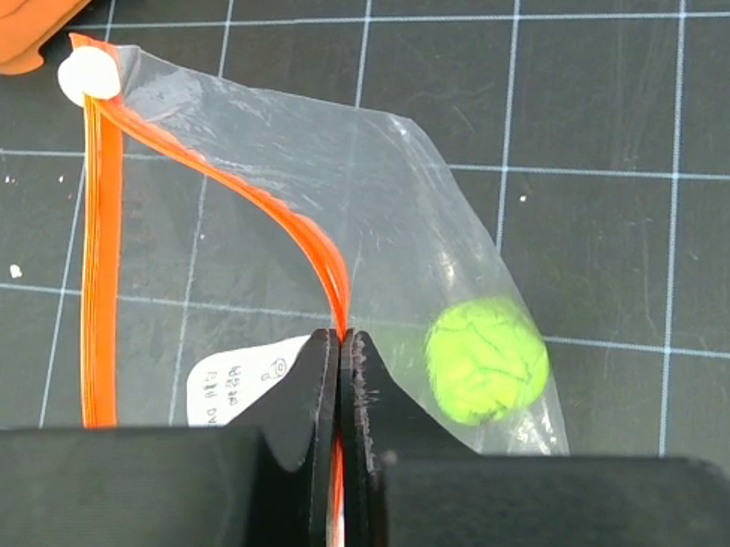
the point at (352, 17)–the point at (673, 323) distance (millimeters)	301
the point at (352, 17) z-depth (millimeters)	425
the point at (715, 141) camera range (millimeters)	367
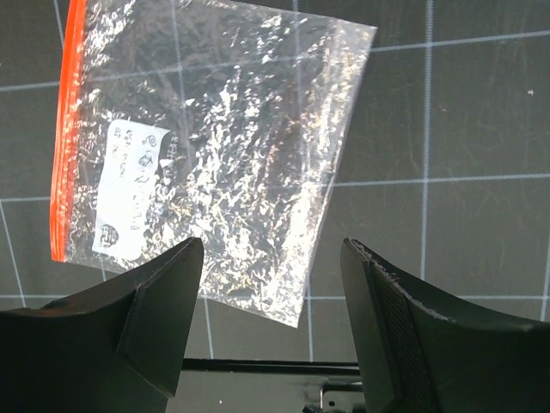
the point at (504, 184)–the point at (400, 387) distance (millimeters)	267
the point at (504, 184) z-depth (millimeters)	279
the point at (139, 137) camera range (millimeters)	313
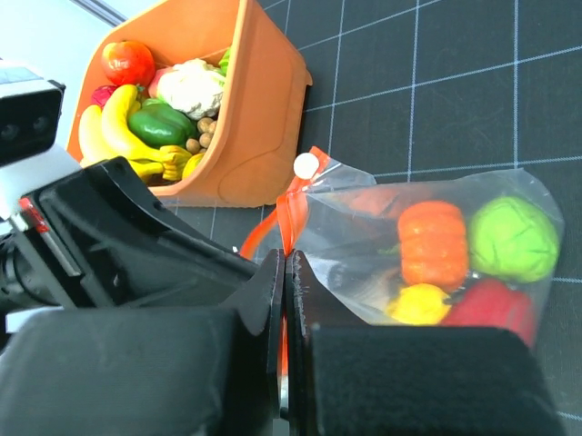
the point at (542, 301)–the point at (483, 331) distance (millimeters)	346
the point at (132, 155) z-depth (millimeters)	481
the point at (483, 331) camera range (millimeters)	34
